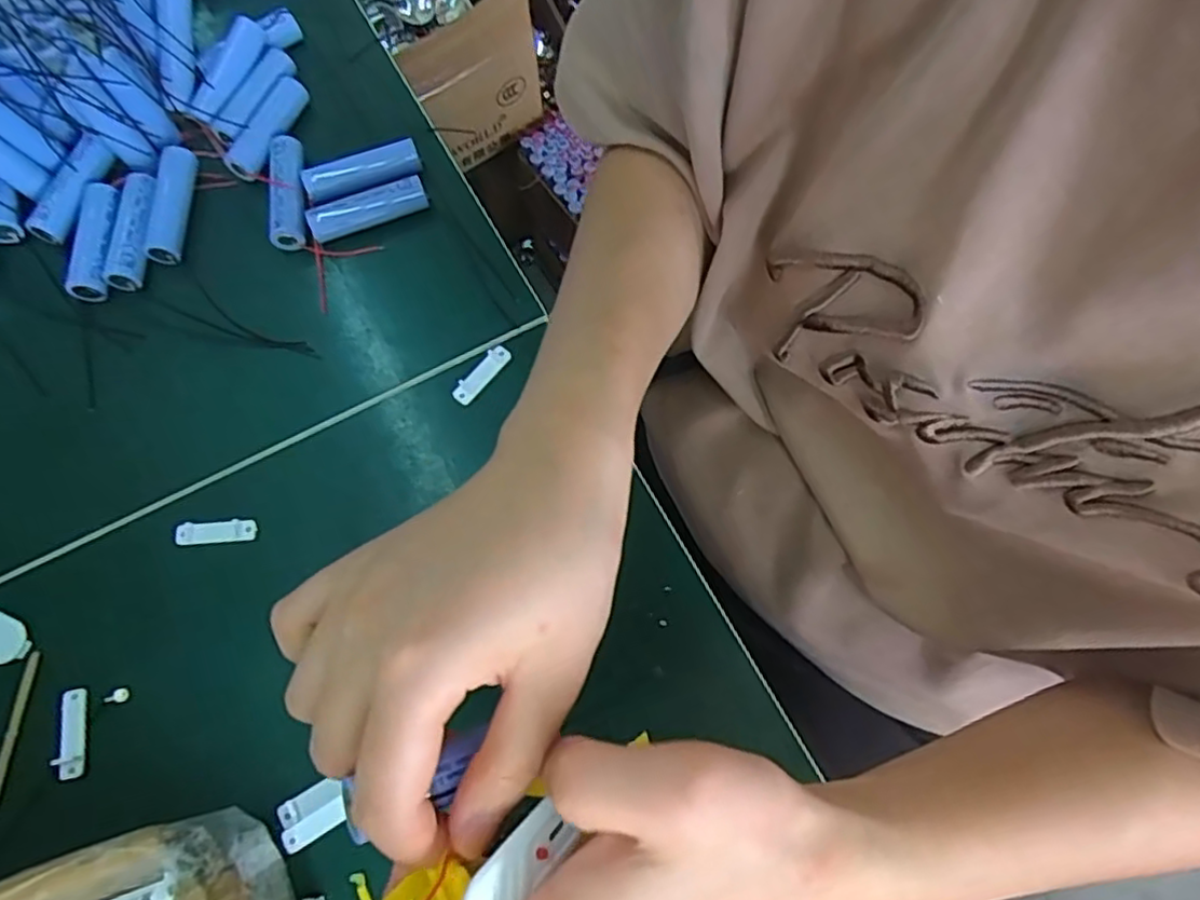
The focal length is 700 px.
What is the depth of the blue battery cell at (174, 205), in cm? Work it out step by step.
Opposite edges: (181, 146), (160, 263)
Physical size ≈ 6.6 cm
Size in the image = √((181 − 160)² + (263 − 146)²) = 119 px
Distance = focal length × physical size / size in the image = 700 × 6.6 / 119 = 38.8 cm
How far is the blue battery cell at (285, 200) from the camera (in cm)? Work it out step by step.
Opposite edges: (285, 135), (287, 251)
Physical size ≈ 6.5 cm
Size in the image = √((287 − 285)² + (251 − 135)²) = 116 px
Distance = focal length × physical size / size in the image = 700 × 6.5 / 116 = 39.2 cm
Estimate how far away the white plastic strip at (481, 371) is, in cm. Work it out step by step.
Opposite edges: (507, 348), (456, 401)
Physical size ≈ 3.8 cm
Size in the image = √((507 − 456)² + (401 − 348)²) = 74 px
Distance = focal length × physical size / size in the image = 700 × 3.8 / 74 = 35.9 cm
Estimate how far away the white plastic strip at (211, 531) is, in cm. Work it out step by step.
Opposite edges: (174, 534), (258, 529)
Physical size ≈ 4.1 cm
Size in the image = √((258 − 174)² + (534 − 529)²) = 84 px
Distance = focal length × physical size / size in the image = 700 × 4.1 / 84 = 34.2 cm
